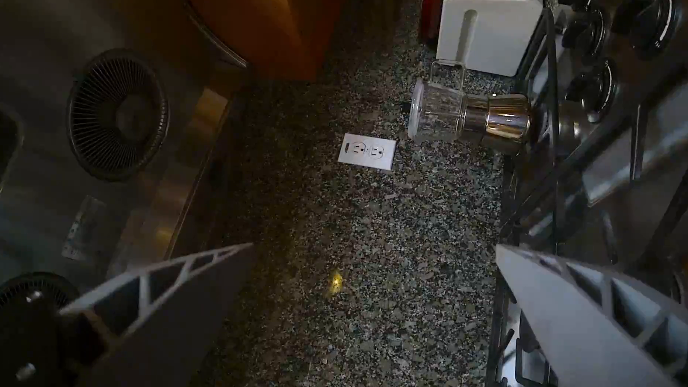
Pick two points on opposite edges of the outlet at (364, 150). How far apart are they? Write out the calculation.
Actual span ~ 11.1 cm
Opposite edges: (341, 146), (392, 155)
Span in pixels = sqrt((392 - 341)**2 + (155 - 146)**2) = 52 px
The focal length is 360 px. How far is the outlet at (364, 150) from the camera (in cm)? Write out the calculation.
Distance from the camera = focal length * actual span / span in pixels = 360 * 11.1 / 52 = 76.8 cm
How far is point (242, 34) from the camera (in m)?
0.732
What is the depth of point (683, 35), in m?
0.217
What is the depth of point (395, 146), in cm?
75.8
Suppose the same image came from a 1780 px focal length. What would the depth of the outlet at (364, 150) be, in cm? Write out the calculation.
Distance from the camera = focal length * actual span / span in pixels = 1780 * 11.1 / 52 = 380.0 cm
